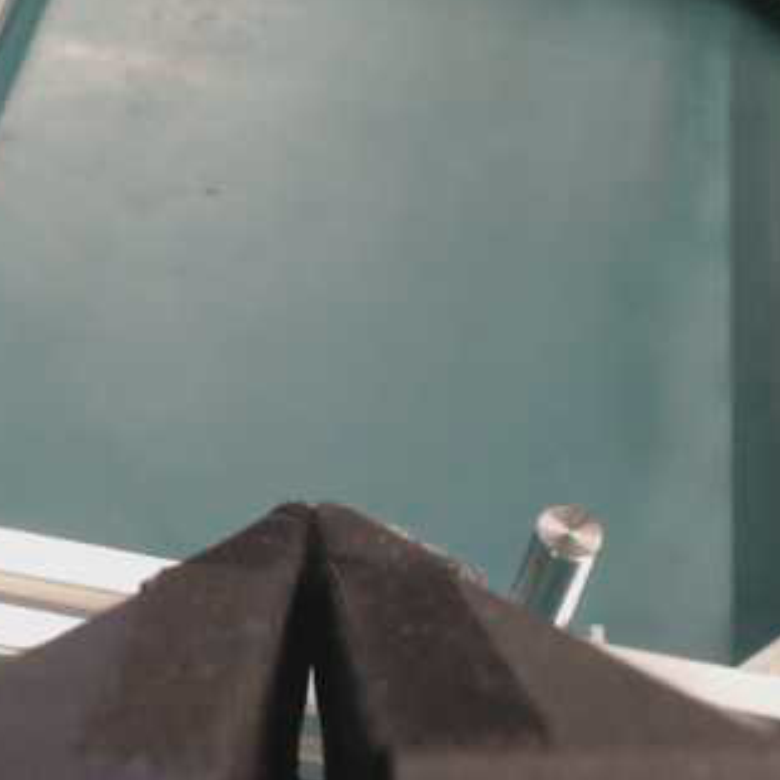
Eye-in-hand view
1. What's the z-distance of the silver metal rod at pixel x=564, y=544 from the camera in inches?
Around 11.2 inches
